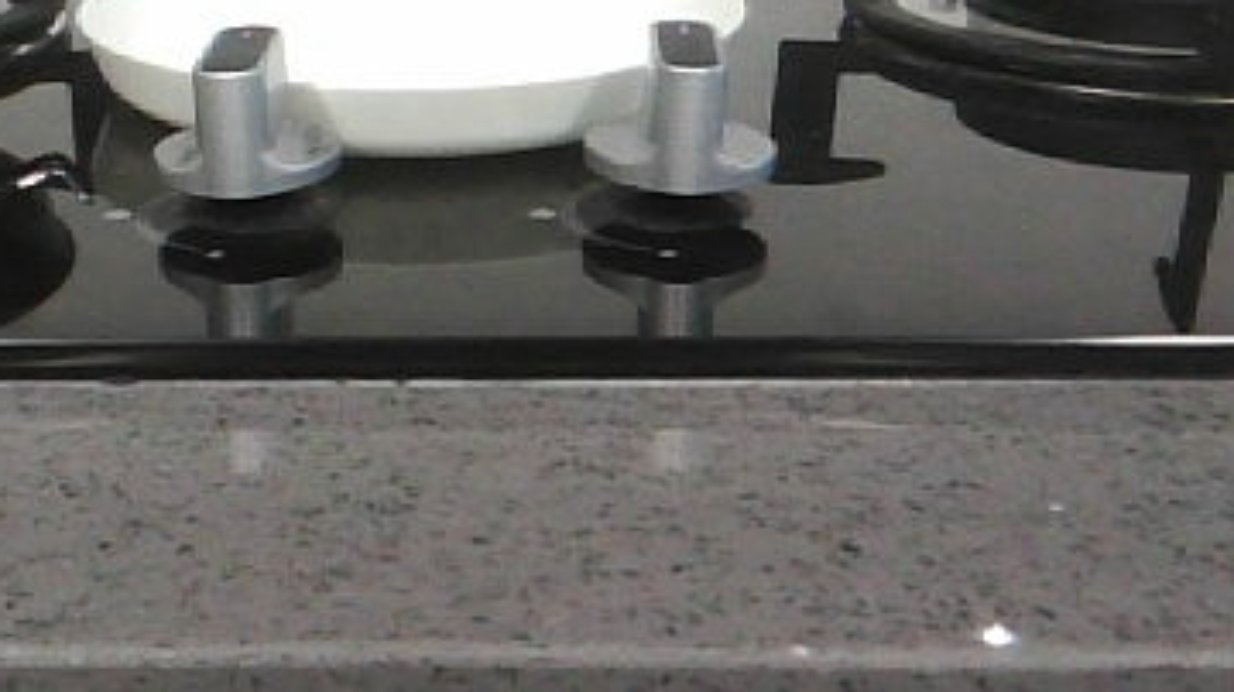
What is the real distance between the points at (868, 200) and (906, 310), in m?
0.063
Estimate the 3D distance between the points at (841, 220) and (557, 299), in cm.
14.6
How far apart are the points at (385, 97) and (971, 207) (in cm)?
52.8
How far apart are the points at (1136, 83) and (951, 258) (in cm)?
40.1
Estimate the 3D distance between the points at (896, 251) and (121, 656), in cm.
67.1
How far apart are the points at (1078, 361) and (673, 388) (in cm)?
7.5
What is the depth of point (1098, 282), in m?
0.850
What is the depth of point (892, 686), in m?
0.233
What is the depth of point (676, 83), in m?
0.340
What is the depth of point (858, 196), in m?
0.831
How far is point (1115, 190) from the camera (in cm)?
83.5
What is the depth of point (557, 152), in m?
0.404
